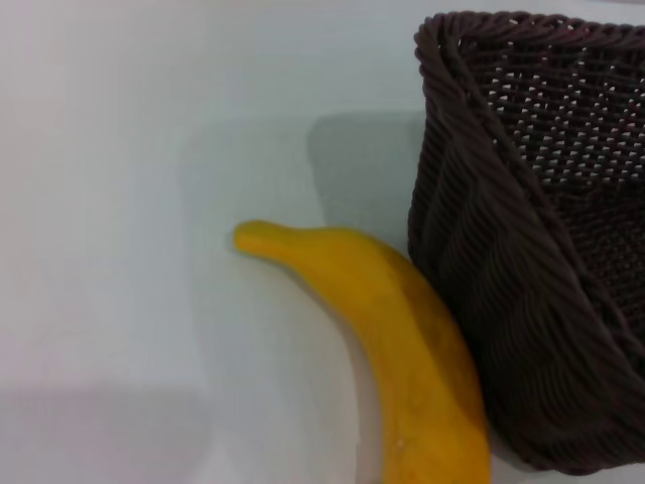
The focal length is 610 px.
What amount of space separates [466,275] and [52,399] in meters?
0.17

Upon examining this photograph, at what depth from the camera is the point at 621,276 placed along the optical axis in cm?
32.7

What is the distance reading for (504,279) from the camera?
8.71 inches

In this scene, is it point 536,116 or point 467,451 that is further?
point 536,116

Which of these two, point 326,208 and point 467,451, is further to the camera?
point 326,208

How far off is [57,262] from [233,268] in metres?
0.07

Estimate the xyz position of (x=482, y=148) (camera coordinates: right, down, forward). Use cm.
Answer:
(5.7, -3.3, 21.1)

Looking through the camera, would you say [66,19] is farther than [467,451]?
Yes

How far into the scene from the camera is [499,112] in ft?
1.00

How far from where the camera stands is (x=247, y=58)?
1.193 ft

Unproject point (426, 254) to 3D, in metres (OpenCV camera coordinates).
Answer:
(0.052, 0.005, 0.287)

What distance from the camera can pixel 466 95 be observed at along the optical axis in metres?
0.23

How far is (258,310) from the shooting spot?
0.886 ft

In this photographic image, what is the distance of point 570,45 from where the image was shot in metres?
0.29

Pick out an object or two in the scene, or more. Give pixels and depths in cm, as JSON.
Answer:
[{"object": "banana", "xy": [403, 344], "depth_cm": 24.4}]

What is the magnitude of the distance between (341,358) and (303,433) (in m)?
0.04

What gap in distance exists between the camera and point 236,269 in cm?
27.9
